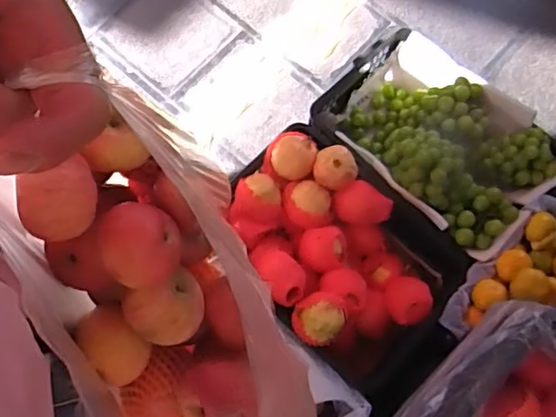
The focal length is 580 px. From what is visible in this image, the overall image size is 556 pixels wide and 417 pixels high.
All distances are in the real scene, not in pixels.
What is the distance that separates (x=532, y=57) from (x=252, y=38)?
792 millimetres

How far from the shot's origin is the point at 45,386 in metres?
0.413

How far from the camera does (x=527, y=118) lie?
126.9 cm

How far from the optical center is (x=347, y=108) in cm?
136.6

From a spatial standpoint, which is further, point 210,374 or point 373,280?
point 373,280

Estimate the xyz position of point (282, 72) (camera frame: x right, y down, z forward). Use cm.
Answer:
(1.0, -37.6, 160.9)

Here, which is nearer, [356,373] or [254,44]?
[356,373]

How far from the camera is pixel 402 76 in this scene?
4.604ft

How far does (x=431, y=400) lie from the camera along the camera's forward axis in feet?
2.425

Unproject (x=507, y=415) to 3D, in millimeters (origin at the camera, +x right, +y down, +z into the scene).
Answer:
(289, 262, 750)

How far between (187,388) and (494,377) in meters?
0.426

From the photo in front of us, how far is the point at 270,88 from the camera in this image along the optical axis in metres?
1.593

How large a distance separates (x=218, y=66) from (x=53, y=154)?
1.482m

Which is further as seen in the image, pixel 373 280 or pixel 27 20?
pixel 373 280

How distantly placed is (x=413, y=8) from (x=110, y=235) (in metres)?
1.469

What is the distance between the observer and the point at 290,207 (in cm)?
118.8

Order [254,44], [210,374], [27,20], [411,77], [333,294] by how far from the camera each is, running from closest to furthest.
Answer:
[27,20], [210,374], [333,294], [411,77], [254,44]

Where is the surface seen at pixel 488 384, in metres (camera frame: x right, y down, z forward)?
(0.265, 0.223, 0.750)

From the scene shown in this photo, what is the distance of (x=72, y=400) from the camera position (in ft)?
1.736

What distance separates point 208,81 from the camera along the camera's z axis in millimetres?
1587

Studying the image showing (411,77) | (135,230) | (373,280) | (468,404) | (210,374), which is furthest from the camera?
(411,77)

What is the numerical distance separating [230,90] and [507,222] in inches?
31.14

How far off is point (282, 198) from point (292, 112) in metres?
0.456
